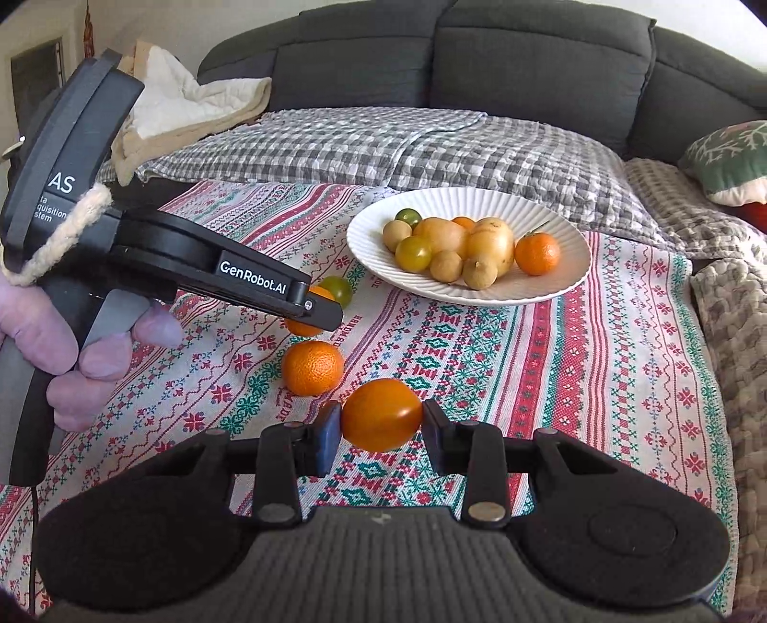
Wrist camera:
The white ribbed plate located at [571, 273] needs to end up where the patterned cloth located at [608, 362] is; how far left/right, up/down and forward/back should it go by the camera's axes? I need it in mm.
13 right, 65 down and 32 back

Horizontally in the image, is the patterned cloth located at [608, 362] on the left or the right of the orange located at [312, 366]?
right

Do you think the orange located at [312, 366] is narrow enough for the gripper fingers if they open to 50 mm?
Yes

